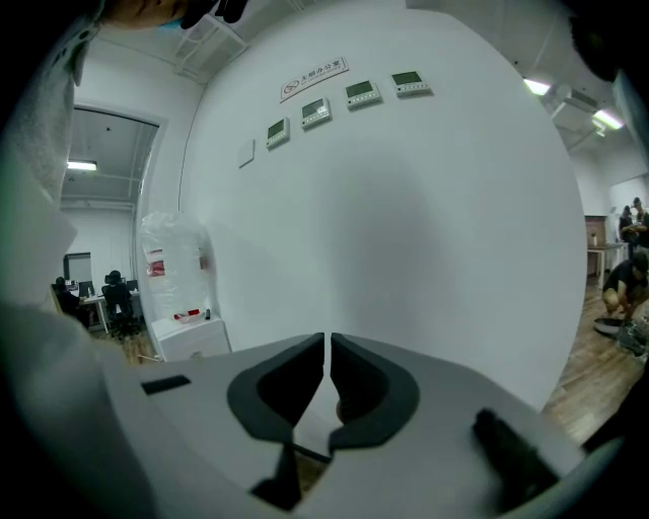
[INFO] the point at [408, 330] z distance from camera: 289 millimetres.
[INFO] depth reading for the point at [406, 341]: 290 millimetres.
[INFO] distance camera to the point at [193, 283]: 530 millimetres.
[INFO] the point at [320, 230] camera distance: 361 millimetres.
